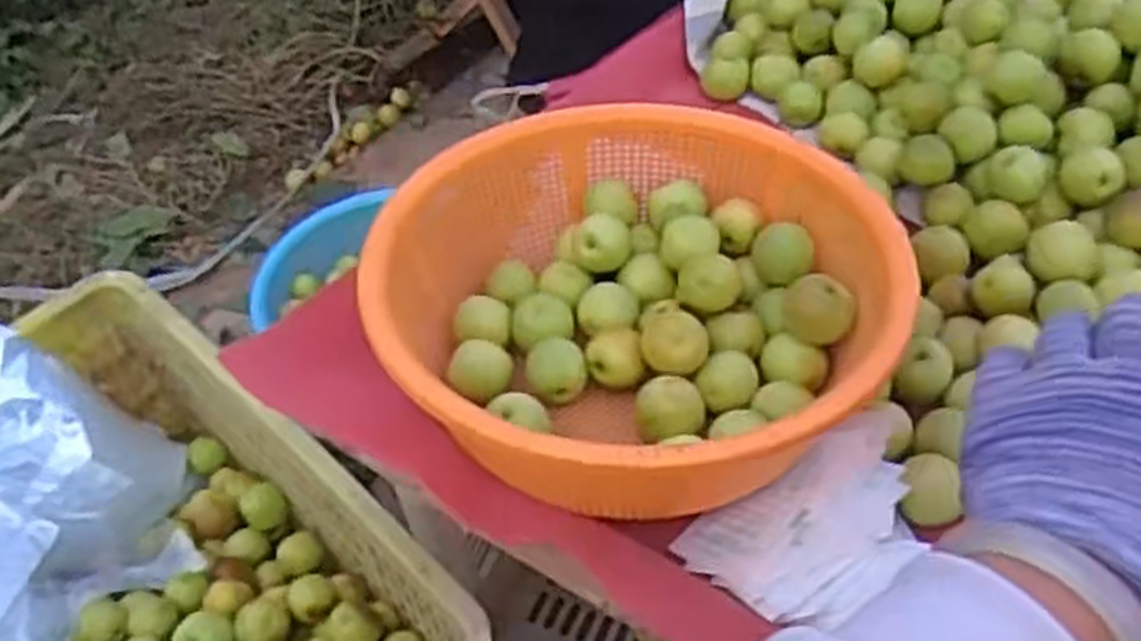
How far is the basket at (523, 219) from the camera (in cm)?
54.6
